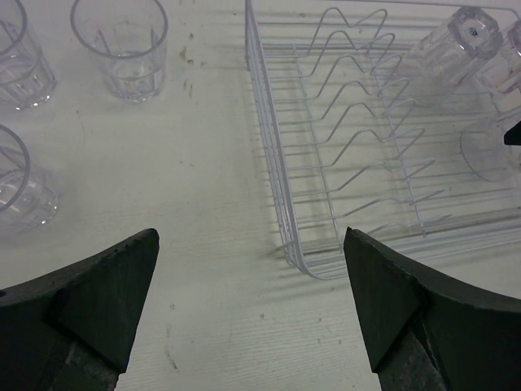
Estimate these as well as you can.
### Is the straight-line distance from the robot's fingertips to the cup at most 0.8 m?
yes

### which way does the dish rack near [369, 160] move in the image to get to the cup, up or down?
up

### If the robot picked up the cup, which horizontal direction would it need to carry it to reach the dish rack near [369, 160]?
right

